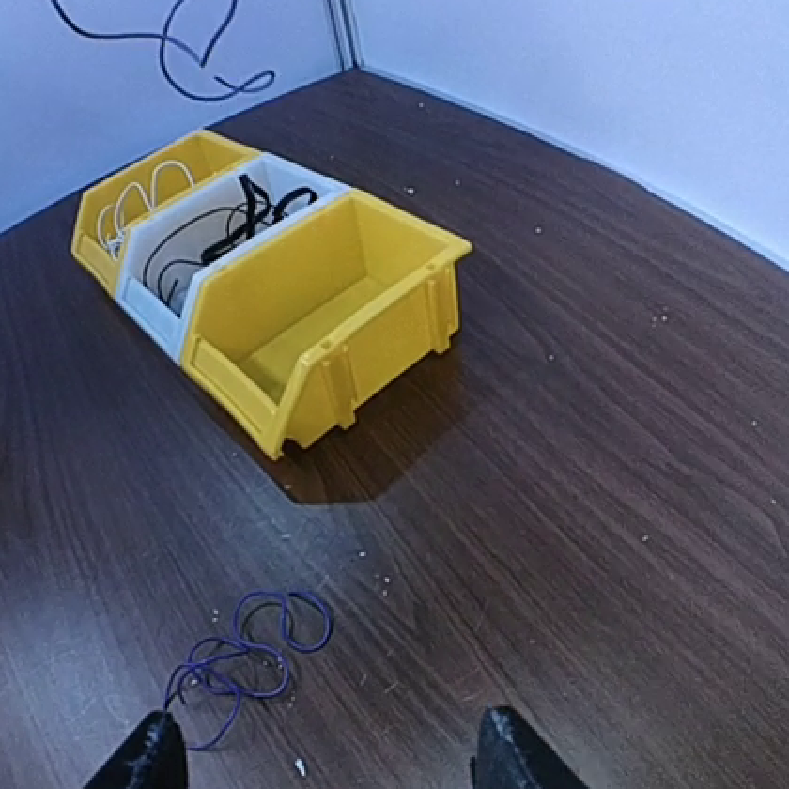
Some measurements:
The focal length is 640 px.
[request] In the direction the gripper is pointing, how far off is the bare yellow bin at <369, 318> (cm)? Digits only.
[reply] 29.6
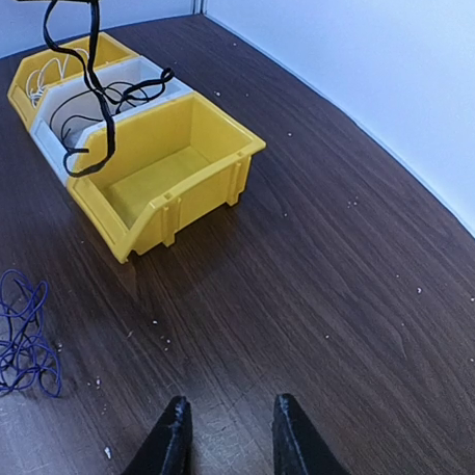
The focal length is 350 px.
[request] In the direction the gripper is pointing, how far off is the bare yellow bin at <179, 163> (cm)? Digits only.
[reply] 35.9
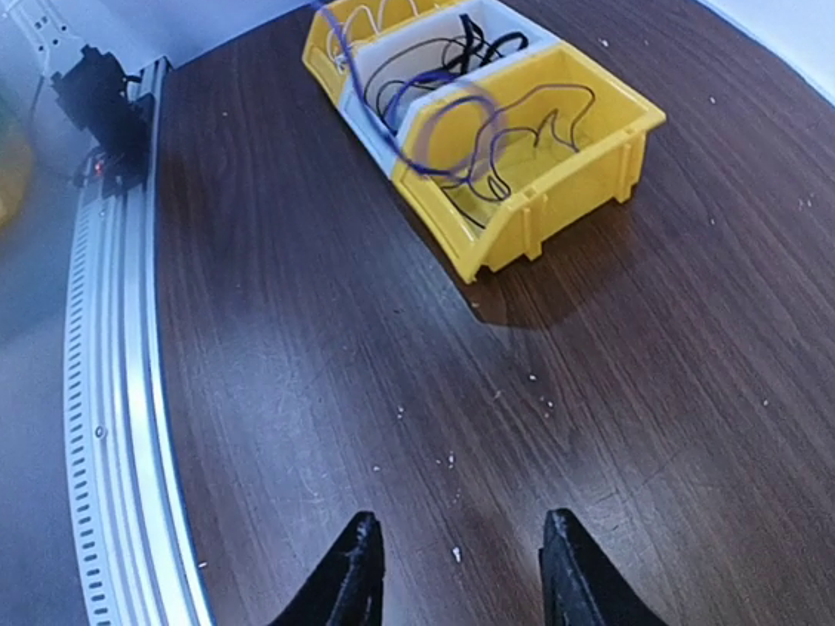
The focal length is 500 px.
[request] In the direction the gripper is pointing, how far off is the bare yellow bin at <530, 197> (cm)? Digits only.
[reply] 23.5
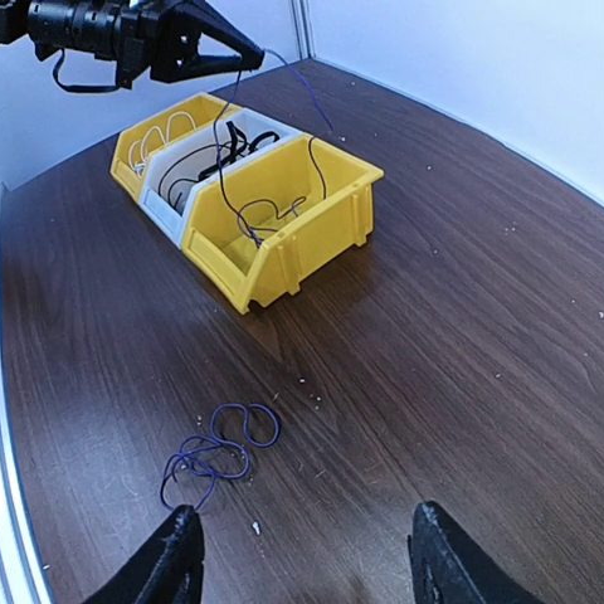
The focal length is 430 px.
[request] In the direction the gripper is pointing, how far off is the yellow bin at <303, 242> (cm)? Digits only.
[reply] 29.9
